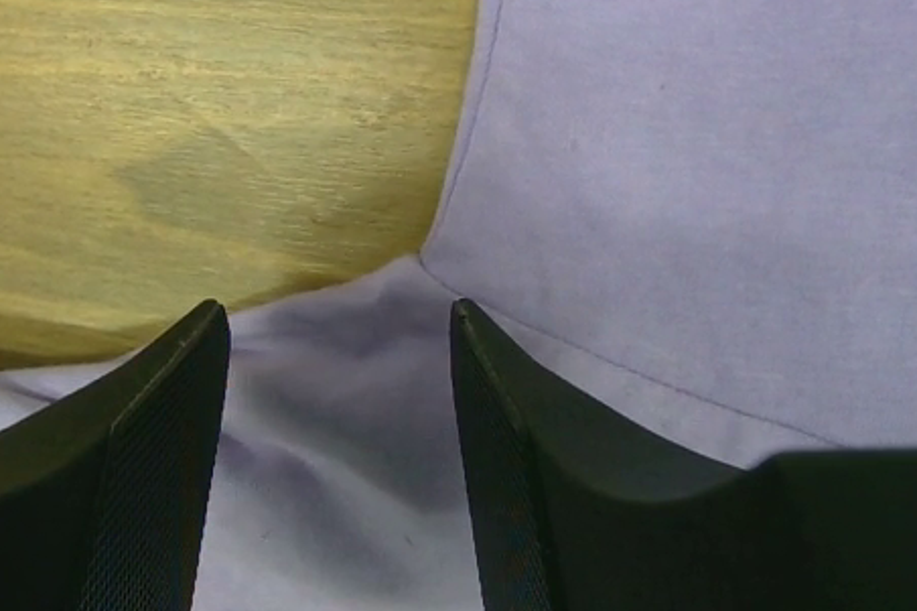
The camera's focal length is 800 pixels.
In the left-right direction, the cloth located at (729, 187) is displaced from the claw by 76 mm right.
